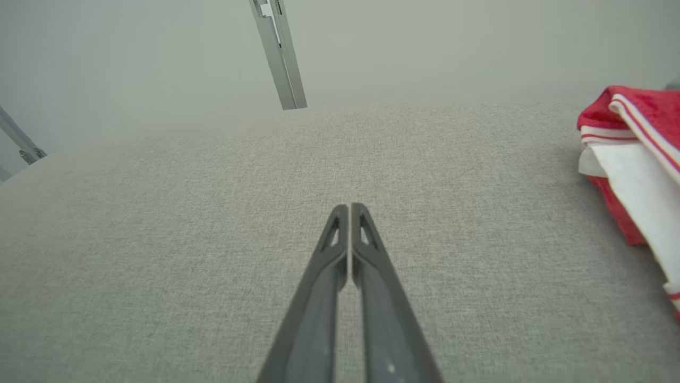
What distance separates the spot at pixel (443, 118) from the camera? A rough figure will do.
12 inches
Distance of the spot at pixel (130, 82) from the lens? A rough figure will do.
28 inches
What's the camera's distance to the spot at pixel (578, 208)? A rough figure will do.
7 inches
